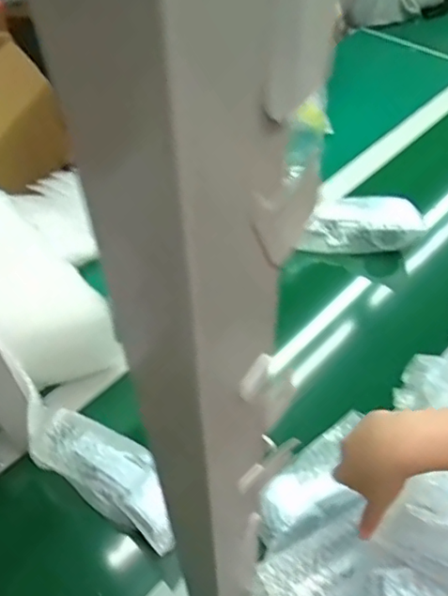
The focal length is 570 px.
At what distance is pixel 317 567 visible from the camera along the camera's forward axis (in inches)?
20.62

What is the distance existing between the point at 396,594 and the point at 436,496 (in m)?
0.098

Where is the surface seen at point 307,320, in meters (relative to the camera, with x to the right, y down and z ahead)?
(0.169, 0.051, 1.157)

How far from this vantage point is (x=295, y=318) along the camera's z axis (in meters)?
1.159

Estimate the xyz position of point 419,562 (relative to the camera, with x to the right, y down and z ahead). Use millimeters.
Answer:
(178, 241, 488)

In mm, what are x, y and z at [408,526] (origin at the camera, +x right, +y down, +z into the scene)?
(168, 209, 495)

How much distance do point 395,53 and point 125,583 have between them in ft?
4.270

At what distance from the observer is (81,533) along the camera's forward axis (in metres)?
0.848

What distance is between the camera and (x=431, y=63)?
4.523 feet

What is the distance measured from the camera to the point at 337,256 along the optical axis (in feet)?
3.023

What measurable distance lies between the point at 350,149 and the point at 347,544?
1.526 metres

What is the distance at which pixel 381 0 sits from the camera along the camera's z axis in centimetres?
144.8

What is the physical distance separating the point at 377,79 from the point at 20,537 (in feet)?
4.537

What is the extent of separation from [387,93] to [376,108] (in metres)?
0.073

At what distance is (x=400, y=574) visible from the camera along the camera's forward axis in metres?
0.491

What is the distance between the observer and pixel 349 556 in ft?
1.752

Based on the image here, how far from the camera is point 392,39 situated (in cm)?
140.9
